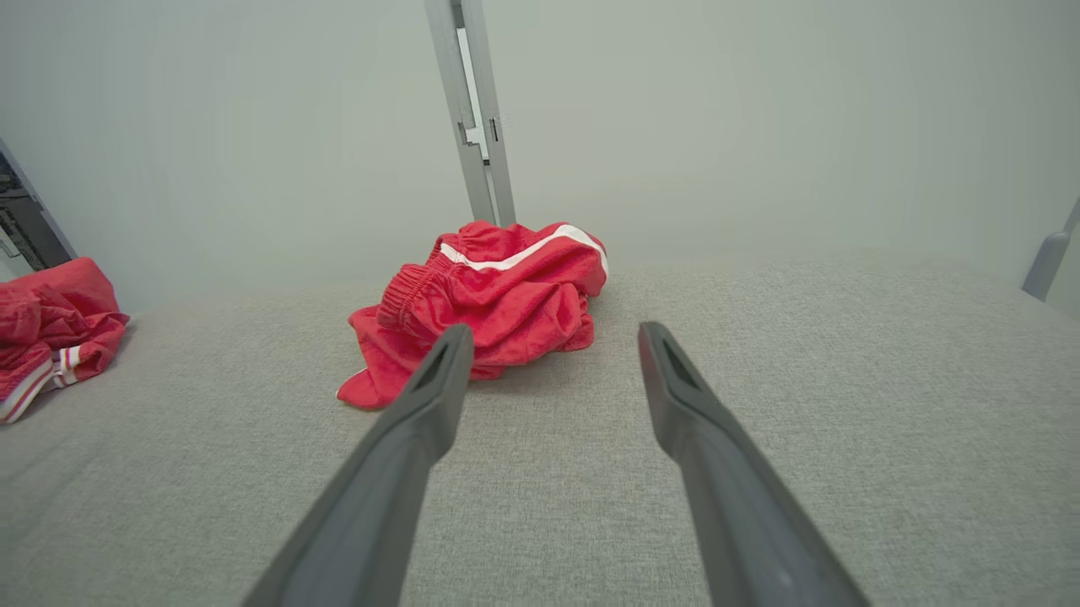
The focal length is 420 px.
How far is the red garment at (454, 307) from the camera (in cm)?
32.1
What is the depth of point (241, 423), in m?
0.300
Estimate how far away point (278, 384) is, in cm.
33.5
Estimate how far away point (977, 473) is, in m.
0.202
